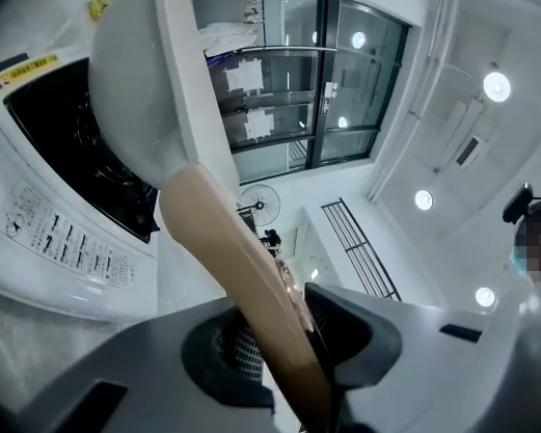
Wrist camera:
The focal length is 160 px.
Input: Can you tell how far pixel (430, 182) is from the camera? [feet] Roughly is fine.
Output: About 9 ft
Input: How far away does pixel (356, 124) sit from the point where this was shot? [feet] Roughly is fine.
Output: About 10 ft
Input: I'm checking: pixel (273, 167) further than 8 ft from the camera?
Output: Yep
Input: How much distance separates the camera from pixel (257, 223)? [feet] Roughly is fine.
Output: About 10 ft
